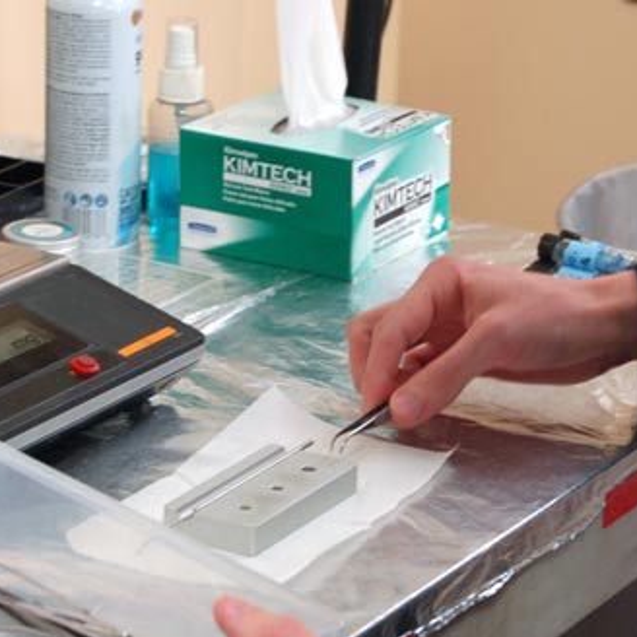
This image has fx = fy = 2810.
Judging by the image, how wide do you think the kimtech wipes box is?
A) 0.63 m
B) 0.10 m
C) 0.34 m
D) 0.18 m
B
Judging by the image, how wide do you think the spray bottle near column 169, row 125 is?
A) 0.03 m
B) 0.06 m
A
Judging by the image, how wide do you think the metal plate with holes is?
0.03 m.
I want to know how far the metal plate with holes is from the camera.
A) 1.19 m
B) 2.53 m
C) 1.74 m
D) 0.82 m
A
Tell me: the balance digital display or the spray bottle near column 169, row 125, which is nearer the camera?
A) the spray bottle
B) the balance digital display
B
